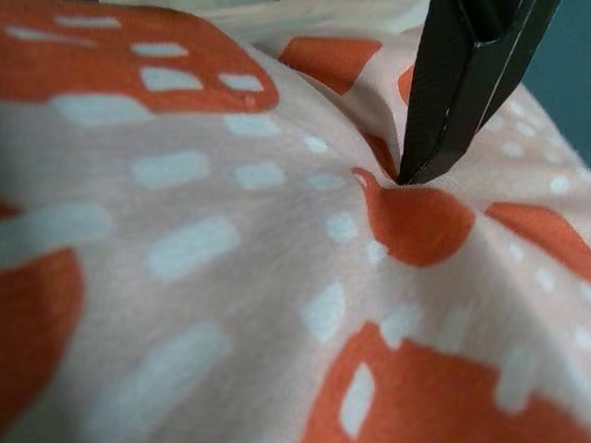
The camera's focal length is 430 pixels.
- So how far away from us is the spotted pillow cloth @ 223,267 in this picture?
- 0.059 meters.
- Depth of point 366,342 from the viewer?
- 0.060 meters.
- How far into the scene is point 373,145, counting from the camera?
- 0.108 meters.
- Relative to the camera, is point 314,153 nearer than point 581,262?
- Yep.
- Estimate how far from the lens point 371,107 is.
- 0.115 meters.
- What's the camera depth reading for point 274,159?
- 0.071 meters.
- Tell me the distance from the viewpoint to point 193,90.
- 0.072 meters.
